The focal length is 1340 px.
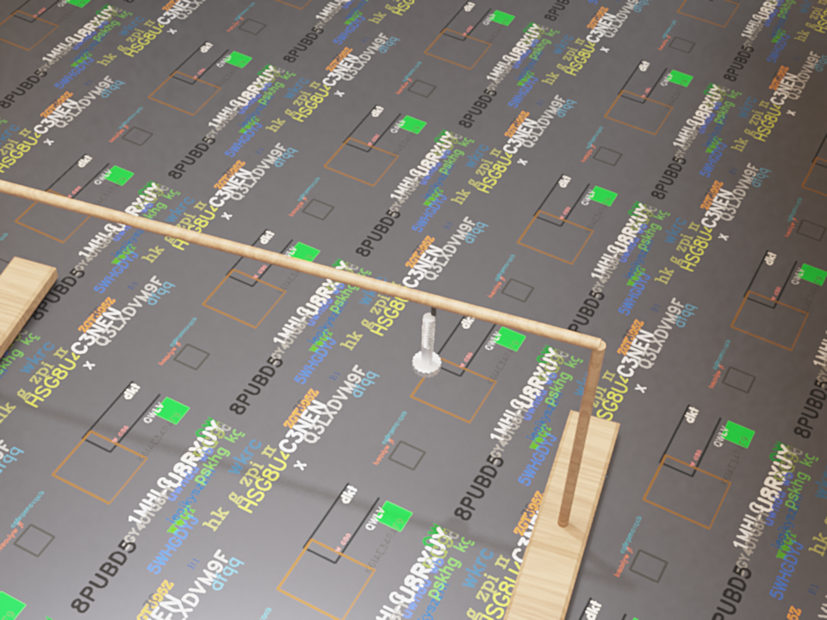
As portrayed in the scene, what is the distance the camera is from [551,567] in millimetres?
723

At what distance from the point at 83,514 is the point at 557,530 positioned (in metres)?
0.265

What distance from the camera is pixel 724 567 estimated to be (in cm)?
74.0

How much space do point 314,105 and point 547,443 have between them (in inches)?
13.47

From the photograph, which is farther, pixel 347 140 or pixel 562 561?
pixel 347 140

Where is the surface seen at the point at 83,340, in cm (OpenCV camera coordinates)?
(-20.6, 1.9, 83.6)

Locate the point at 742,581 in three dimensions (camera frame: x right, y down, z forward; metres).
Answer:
(0.180, 0.149, 0.734)

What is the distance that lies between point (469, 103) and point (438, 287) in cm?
18.9

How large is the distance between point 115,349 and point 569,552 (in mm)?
308

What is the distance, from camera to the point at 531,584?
716 millimetres

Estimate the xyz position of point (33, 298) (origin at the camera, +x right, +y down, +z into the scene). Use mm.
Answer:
(-240, -7, 844)

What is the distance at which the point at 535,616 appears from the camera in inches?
27.67

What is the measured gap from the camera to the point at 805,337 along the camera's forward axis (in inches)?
33.67

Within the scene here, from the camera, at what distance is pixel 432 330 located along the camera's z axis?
25.75 inches

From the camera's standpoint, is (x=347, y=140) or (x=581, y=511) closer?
(x=581, y=511)

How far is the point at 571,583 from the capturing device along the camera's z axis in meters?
0.718

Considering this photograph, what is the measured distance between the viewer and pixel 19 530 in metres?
0.742

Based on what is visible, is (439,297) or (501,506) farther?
(501,506)

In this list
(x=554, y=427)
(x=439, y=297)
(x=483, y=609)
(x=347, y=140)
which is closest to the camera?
(x=439, y=297)

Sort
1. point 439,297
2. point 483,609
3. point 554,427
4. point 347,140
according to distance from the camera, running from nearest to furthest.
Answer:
point 439,297 → point 483,609 → point 554,427 → point 347,140

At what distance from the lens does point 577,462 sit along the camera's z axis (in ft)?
2.277

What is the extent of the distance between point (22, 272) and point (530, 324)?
38.0 centimetres

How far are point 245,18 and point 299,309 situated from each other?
1.032 ft
